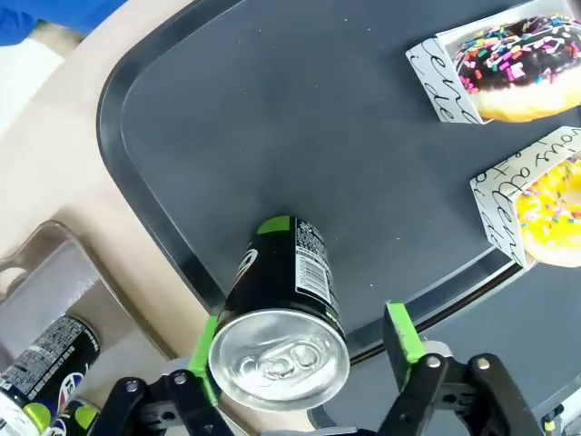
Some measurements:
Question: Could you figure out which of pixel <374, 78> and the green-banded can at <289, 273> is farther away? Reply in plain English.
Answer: For pixel <374, 78> versus the green-banded can at <289, 273>, the deeper object is pixel <374, 78>.

